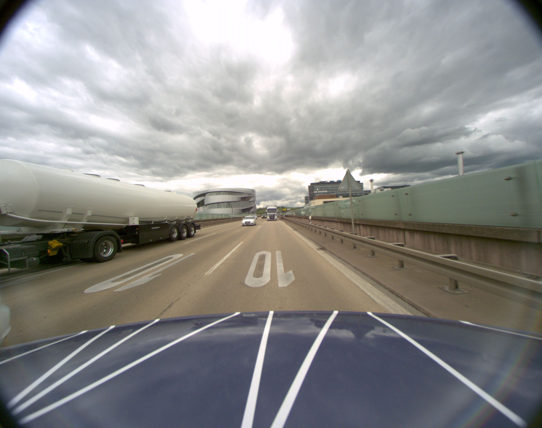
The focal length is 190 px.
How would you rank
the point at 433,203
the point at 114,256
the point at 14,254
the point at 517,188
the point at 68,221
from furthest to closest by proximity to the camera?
the point at 114,256, the point at 68,221, the point at 14,254, the point at 433,203, the point at 517,188

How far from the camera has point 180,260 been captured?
7409 mm

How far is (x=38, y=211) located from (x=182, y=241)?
26.0 ft

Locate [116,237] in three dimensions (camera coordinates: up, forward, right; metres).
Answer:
(-0.83, 7.50, -6.15)

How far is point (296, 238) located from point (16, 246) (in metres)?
11.5

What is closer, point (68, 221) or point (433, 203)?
point (433, 203)

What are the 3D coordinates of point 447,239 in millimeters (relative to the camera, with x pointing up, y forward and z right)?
(-506, 4125, 3804)

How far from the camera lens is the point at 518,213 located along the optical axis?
312cm

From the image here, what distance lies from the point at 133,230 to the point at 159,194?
3111 millimetres

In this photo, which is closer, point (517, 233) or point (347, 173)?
point (517, 233)

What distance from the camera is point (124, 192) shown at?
8.45m

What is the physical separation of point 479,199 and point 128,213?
37.3ft

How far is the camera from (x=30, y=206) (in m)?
5.36

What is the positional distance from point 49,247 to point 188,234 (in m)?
8.02

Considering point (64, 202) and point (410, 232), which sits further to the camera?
point (64, 202)

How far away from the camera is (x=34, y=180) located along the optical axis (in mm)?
5411

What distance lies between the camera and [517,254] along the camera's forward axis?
304cm

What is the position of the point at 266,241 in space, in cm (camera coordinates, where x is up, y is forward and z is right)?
(-157, 1158, -36)

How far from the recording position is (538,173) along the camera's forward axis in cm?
277

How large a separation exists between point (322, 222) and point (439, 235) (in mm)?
10940

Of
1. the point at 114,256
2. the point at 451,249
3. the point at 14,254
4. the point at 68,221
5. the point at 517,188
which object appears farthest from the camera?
the point at 114,256

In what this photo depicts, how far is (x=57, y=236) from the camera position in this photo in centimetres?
619

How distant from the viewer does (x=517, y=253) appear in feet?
10.1
